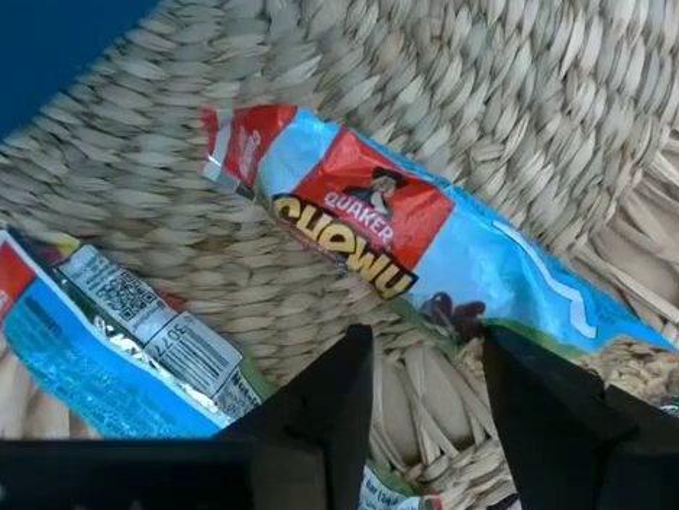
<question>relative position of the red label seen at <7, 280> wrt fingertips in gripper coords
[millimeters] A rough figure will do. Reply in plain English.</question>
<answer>Go 96 millimeters left, 15 millimeters up and 1 millimeter forward.</answer>
